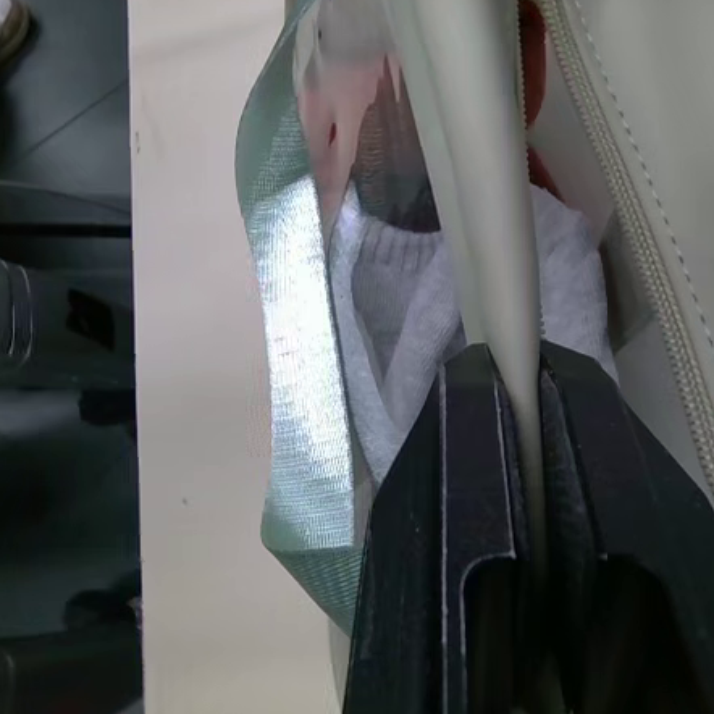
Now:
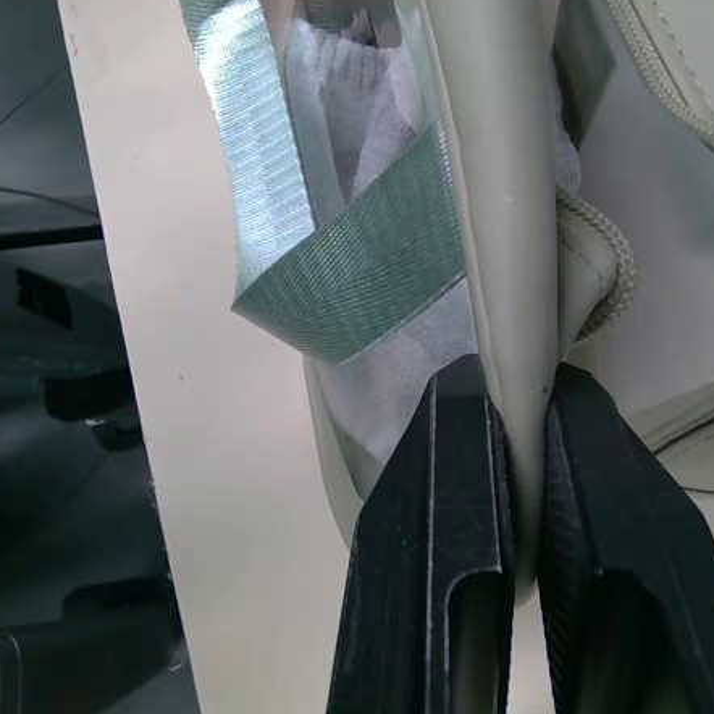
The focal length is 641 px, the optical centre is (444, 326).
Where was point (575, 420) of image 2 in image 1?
on the gripper
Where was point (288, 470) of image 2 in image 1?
[278, 606]
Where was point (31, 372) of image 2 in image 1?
[69, 383]
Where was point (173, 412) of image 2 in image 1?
[177, 531]
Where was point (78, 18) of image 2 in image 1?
[150, 112]
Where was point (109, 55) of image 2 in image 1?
[172, 153]
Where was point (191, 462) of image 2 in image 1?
[186, 584]
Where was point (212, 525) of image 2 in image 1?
[196, 652]
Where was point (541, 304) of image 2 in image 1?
moved
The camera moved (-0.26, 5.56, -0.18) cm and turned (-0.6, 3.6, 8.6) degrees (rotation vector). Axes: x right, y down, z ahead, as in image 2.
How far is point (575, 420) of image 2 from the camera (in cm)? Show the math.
Same point in image 1: it moves with the camera, so can't triangulate
Depth ≈ 6.9 cm
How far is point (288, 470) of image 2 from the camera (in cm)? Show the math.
Same point in image 1: (278, 606)
Lens distortion: small
Without the rotation = (278, 606) rotated by (0.6, -3.6, -8.6) degrees = (279, 627)
Parallax in y = 627 − 470 = 157 px
Pixels from centre = 627 − 326 = 301 px
Depth = (focal length × move down − pixels from centre × move ahead) / parallax = (641 × 5.56 − 301 × (-0.18)) / 157 = (3563.96 − (-54.18)) / 157 = 3618.14 / 157 = 23.0 cm
